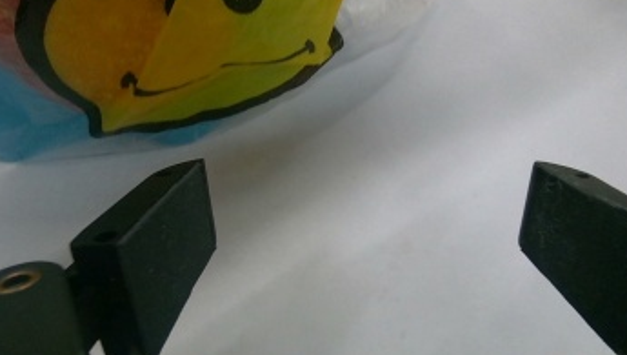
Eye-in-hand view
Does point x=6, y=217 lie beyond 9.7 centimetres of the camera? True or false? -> true
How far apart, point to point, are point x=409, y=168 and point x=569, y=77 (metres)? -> around 0.112 metres
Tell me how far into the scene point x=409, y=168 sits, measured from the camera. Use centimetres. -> around 16.6 centimetres
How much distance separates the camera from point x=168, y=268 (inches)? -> around 3.3 inches
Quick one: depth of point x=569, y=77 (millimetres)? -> around 200 millimetres
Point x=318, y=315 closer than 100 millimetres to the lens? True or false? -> false
